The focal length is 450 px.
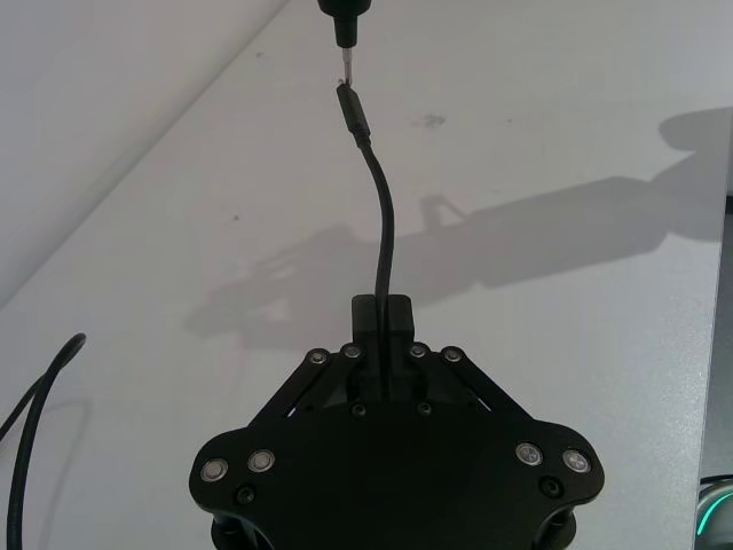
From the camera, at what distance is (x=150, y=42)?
520mm

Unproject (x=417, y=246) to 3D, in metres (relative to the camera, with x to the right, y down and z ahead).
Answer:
(0.040, -0.023, 0.347)

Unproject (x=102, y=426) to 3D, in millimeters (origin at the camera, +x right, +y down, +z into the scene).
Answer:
(-187, 106, 317)

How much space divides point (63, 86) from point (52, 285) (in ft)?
0.670

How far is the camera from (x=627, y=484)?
0.227 m

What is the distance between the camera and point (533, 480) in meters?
0.100

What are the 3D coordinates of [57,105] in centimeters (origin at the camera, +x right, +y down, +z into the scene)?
(-30.9, -17.2, 44.8)

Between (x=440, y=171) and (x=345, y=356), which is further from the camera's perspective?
(x=440, y=171)

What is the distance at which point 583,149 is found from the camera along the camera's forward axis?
1.179 feet

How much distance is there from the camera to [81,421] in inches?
12.73

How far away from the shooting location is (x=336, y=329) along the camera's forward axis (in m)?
0.327

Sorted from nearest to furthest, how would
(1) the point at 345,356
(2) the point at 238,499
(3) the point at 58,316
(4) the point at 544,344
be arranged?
(2) the point at 238,499
(1) the point at 345,356
(4) the point at 544,344
(3) the point at 58,316

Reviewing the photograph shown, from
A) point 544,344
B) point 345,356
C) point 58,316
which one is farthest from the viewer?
point 58,316

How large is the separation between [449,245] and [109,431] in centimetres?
27.8

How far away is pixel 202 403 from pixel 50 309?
18.6 centimetres

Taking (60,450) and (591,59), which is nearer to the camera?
(60,450)

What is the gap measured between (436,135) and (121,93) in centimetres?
36.2

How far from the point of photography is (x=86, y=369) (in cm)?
34.9

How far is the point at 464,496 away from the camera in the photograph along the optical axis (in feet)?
0.321

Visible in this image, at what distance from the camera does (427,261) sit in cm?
33.7

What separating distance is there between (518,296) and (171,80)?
50.2cm

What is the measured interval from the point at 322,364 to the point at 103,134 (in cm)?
48.3

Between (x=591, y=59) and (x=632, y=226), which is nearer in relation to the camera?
(x=632, y=226)
